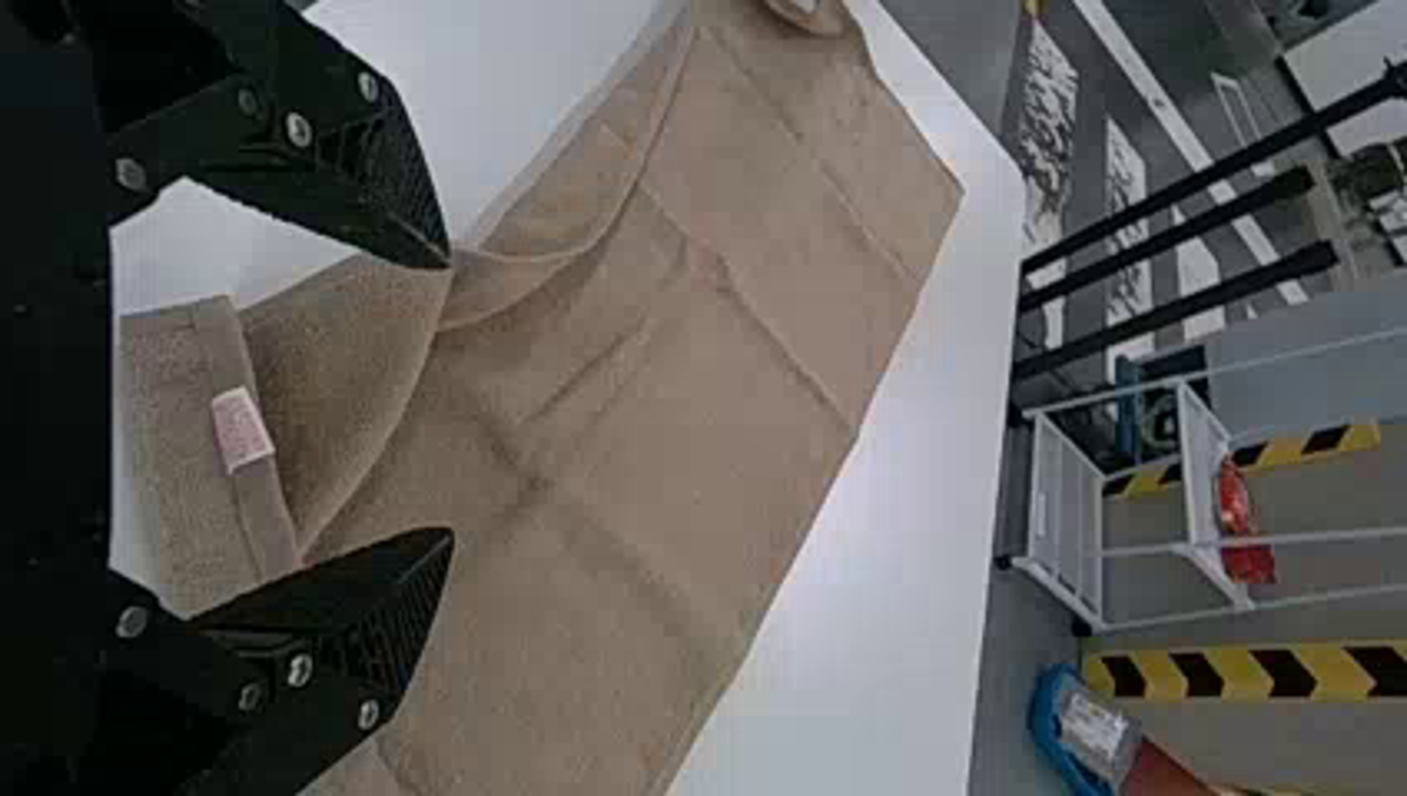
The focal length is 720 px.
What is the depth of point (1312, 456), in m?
1.968
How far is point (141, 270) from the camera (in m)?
0.293
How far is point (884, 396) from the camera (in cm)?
57.6
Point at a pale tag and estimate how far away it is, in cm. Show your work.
Position in the image: (243, 429)
Edge pixels: (224, 391), (251, 462)
Size in pixels = sqrt((251 - 224)**2 + (462 - 391)**2) = 76 px
True size ~ 3.2 cm
Depth = focal length * true size / size in pixels = 720 * 3.2 / 76 = 30.3 cm
